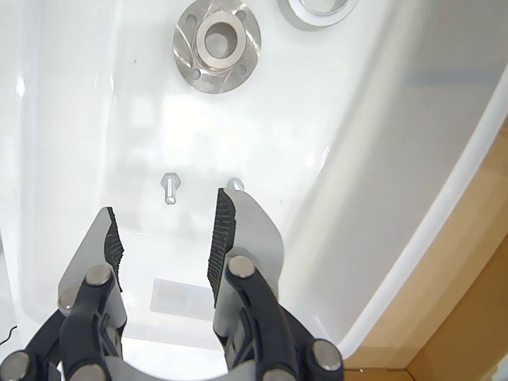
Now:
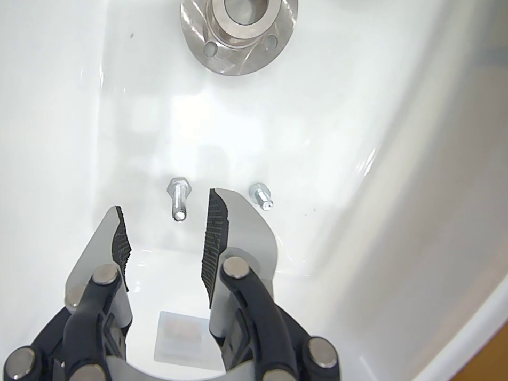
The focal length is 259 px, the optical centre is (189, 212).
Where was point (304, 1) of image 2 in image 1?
[266, 38]
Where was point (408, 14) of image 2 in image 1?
[348, 47]
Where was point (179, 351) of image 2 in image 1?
[170, 305]
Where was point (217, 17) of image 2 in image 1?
[199, 52]
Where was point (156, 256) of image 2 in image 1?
[151, 239]
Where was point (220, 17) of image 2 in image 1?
[201, 53]
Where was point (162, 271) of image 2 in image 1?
[156, 253]
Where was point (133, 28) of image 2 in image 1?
[136, 56]
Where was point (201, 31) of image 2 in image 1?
[189, 60]
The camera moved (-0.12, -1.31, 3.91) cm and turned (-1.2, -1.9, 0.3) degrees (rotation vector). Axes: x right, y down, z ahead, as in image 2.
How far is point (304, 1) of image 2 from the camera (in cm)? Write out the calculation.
Same point in image 1: (266, 38)
Lens distortion: too large to triangulate
Depth ~ 12.2 cm
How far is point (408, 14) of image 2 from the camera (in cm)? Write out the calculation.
Same point in image 1: (348, 47)
Lens distortion: too large to triangulate
Depth ~ 12.2 cm
